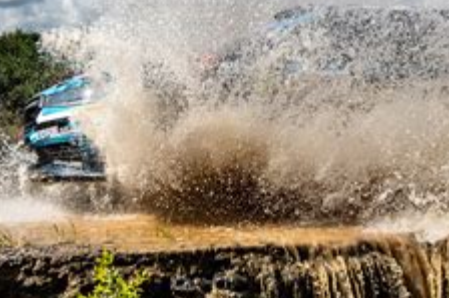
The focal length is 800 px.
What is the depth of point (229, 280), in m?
5.191
